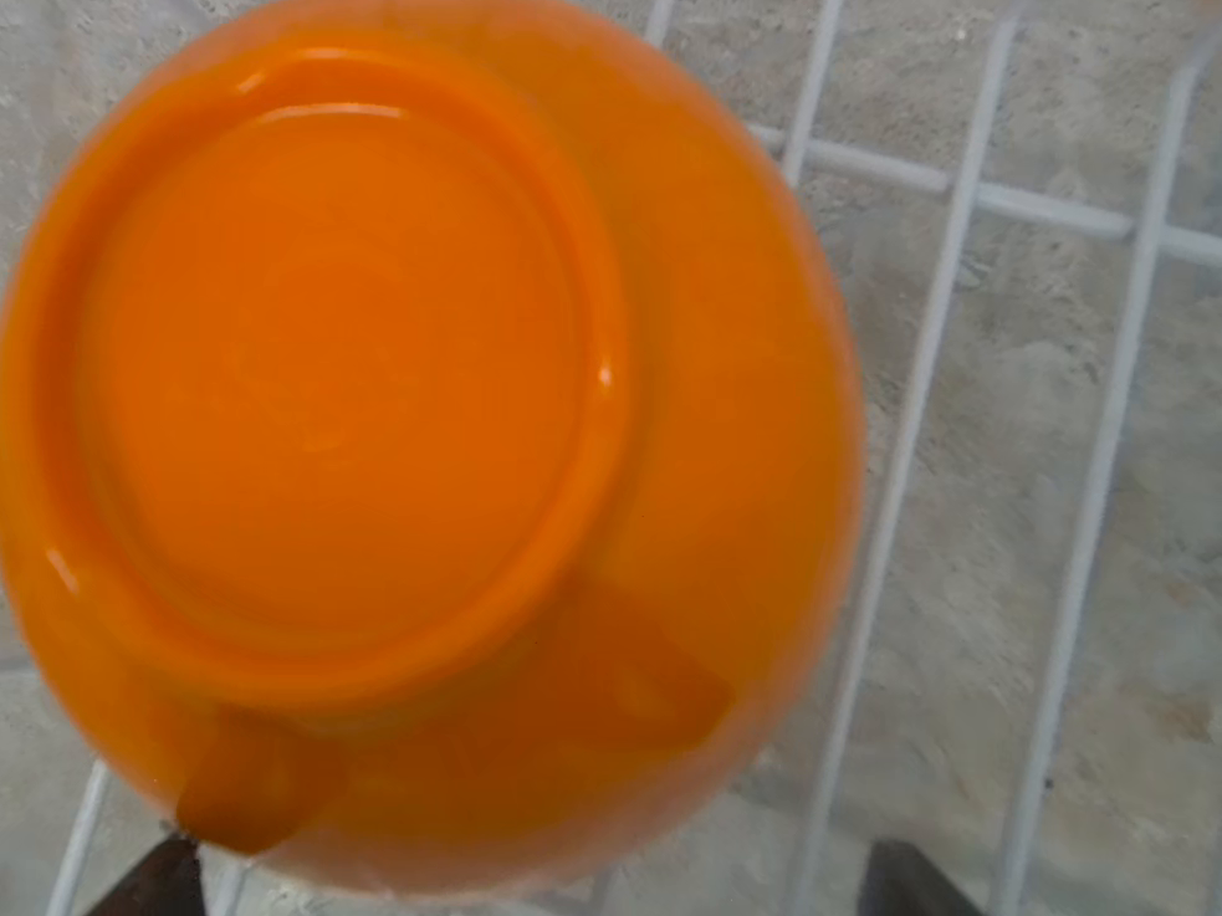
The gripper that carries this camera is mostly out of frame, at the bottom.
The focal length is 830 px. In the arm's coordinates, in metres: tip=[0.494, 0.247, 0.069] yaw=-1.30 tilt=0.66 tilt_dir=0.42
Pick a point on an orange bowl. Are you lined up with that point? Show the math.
Orange bowl: pixel (424, 388)
Spot straight below the gripper: (557, 783)
Gap right in the image ≈ -0.005 m
Gap up in the image ≈ 0.048 m
Image right, in the arm's axes = (cos(yaw), sin(yaw)) = (cos(-1.30), sin(-1.30)) = (0.267, -0.964)
Image up, in the arm's axes = (-sin(yaw), cos(yaw)) = (0.964, 0.267)
Move = gap right · image right + gap up · image up = -0.005 · (0.267, -0.964) + 0.048 · (0.964, 0.267) = (0.045, 0.018) m
New position = tip + move = (0.494, 0.247) + (0.045, 0.018) = (0.539, 0.265) m
Distance to move = √(0.045² + 0.018²) = 0.048 m
Lined up (within 0.02 m)? 0.048 ≥ 0.02, so no
